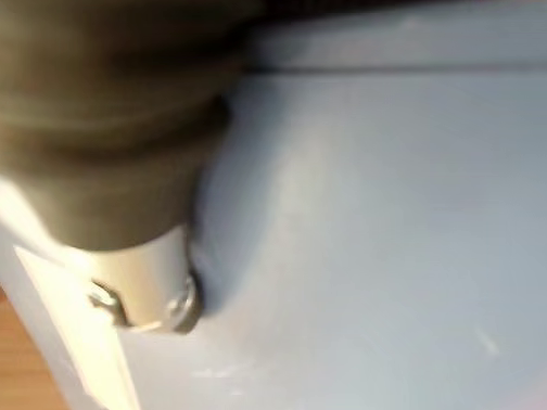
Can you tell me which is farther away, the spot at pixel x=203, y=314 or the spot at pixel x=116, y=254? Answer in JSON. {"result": "spot at pixel x=203, y=314"}
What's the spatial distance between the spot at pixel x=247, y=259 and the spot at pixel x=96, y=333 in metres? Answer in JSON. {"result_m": 0.118}
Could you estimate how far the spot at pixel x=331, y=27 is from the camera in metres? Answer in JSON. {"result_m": 0.062}
